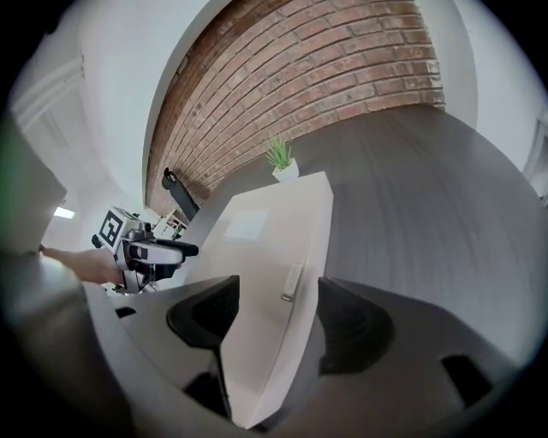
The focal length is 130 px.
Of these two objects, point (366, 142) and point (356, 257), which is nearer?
point (356, 257)

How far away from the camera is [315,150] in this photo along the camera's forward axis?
0.387 meters

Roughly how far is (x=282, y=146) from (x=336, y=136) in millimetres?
242

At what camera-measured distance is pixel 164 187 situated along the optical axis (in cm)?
112.6

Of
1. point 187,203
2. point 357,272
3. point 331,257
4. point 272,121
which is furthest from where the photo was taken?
point 187,203

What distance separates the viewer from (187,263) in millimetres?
378

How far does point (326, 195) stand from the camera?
7.74 inches

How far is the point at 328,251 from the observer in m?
0.177

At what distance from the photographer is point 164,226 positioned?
1431 mm

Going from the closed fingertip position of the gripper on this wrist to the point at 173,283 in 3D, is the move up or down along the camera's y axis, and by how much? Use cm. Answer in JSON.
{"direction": "down", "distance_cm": 20.4}

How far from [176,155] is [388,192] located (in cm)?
139.1

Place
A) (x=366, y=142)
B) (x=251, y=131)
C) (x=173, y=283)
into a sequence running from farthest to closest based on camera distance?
(x=251, y=131) > (x=173, y=283) > (x=366, y=142)

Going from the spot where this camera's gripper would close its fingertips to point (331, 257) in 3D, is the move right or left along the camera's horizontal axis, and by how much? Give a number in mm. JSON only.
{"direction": "right", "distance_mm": 82}

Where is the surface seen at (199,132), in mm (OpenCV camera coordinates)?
(-514, -534, 674)

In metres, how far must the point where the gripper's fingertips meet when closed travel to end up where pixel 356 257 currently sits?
0.118

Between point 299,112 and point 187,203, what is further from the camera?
point 187,203

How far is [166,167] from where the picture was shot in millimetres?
1090

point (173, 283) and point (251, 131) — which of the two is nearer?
point (173, 283)

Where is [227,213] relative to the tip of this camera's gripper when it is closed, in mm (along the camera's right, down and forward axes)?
(-113, -55, 184)

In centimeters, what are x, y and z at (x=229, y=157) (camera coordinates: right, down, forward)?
(-33.1, -38.0, 79.3)

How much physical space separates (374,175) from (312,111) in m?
0.439

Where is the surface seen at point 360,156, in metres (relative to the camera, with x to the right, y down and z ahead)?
(0.193, -0.138, 0.260)

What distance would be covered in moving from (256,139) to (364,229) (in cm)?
68.2

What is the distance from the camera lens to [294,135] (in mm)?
565

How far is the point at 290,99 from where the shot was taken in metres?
0.434

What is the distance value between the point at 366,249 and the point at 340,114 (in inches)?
21.79

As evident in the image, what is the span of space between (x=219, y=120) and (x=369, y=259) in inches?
33.74
